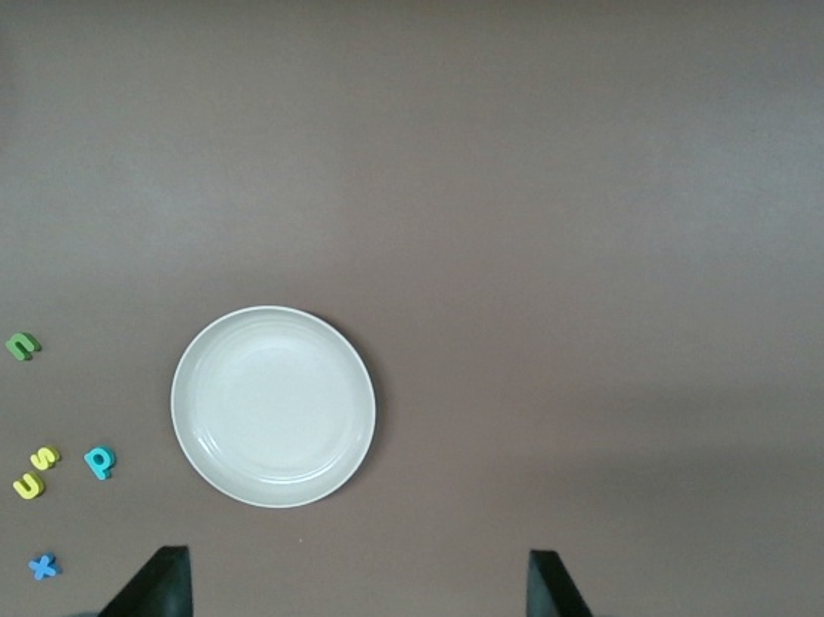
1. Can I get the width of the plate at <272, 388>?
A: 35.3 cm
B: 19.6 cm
B
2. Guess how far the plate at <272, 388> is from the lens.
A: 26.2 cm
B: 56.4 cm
B
